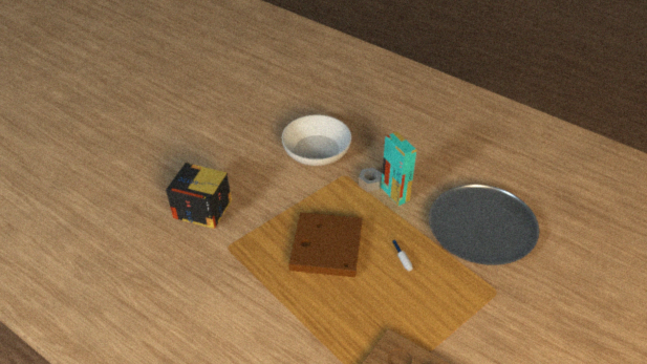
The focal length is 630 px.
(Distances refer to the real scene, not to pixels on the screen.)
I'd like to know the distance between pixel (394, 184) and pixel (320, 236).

16.6 centimetres

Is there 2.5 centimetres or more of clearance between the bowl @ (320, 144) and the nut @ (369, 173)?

yes

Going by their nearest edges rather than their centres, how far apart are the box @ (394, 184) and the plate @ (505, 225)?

4.2 centimetres

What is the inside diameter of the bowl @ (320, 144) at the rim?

12.7 centimetres

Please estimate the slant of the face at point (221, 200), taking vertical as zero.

0 degrees

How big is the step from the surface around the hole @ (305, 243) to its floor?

0.7 centimetres

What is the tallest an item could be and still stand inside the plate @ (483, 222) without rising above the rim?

1.1 centimetres

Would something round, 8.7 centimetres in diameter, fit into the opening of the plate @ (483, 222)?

yes

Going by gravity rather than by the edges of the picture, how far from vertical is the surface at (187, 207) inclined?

0 degrees

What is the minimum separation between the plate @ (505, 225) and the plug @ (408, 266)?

5.9 centimetres

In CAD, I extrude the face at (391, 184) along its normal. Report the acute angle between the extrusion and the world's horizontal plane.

0 degrees

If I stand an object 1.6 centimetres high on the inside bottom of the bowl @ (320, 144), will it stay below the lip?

yes

